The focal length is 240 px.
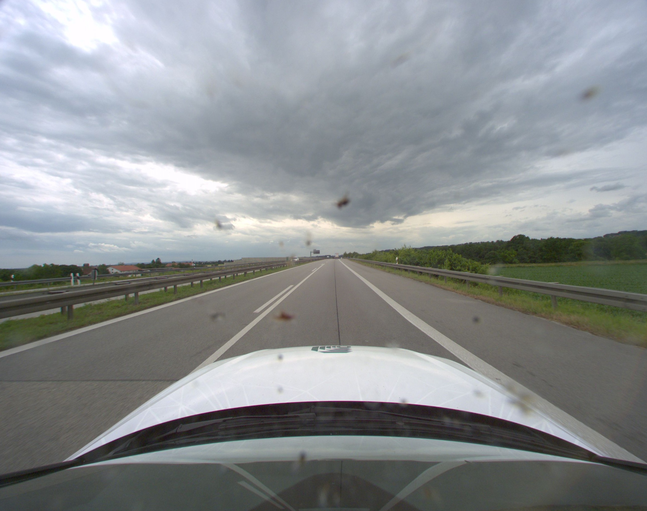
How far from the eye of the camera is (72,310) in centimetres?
737

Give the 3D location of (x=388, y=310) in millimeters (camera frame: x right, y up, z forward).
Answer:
(1659, -1530, 6650)

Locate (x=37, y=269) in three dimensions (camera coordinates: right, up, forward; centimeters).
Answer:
(-3752, -193, 3123)

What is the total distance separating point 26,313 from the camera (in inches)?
193

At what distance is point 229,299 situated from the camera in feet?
28.6

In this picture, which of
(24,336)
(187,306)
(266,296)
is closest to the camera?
(24,336)

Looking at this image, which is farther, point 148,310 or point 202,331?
point 148,310

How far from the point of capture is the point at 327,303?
25.8ft

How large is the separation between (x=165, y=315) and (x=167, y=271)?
34.0 m

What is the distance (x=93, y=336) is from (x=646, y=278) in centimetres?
10965

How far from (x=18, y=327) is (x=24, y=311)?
1024 millimetres

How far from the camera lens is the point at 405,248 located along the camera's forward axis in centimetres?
2993

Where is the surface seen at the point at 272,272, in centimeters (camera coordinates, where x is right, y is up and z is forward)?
(-527, -174, 2319)

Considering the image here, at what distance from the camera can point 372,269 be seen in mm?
25992

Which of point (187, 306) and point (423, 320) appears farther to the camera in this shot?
point (187, 306)

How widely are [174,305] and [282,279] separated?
28.3ft

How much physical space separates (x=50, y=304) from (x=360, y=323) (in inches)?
269

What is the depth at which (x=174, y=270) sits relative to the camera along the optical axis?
35852 millimetres

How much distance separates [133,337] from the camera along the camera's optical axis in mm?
4645

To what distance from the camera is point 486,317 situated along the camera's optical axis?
574 centimetres

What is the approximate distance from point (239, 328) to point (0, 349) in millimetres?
3781

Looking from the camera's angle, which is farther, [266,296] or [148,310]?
[266,296]

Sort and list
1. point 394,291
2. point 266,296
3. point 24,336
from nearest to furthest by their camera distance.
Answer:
point 24,336
point 266,296
point 394,291
